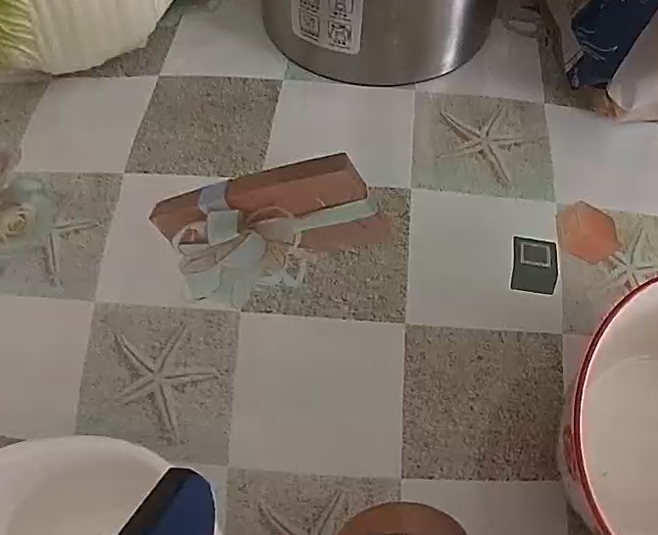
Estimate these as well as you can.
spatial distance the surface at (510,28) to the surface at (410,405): 21.5 centimetres
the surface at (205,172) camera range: 27.0 centimetres
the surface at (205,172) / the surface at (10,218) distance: 10.1 centimetres
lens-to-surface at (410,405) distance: 22.7 centimetres
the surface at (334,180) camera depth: 26.7 centimetres
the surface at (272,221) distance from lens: 25.9 centimetres
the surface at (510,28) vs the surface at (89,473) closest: the surface at (89,473)
